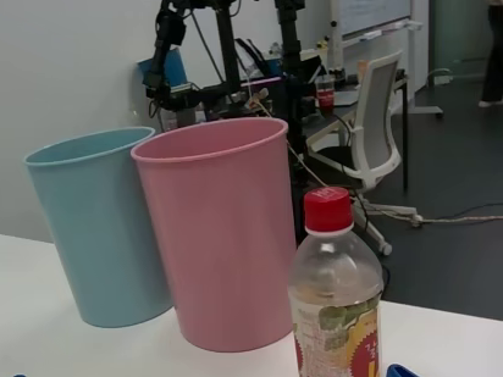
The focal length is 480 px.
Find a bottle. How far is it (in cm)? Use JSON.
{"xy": [338, 344], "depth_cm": 33.4}
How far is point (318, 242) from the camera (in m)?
0.327
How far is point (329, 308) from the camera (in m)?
0.324
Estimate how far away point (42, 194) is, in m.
0.552
